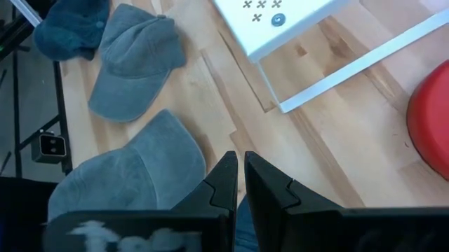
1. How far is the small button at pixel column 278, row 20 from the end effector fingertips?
It measures 100 mm.
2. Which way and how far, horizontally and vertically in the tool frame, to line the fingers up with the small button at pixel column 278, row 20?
Go 26 mm right and 67 mm up.
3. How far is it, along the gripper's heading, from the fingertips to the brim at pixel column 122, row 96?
Estimated 280 mm.
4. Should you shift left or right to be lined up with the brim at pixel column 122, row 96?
That's left.
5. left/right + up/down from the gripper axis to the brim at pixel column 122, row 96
It's 181 mm left and 36 mm down.
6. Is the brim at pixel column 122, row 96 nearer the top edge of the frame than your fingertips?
Yes.
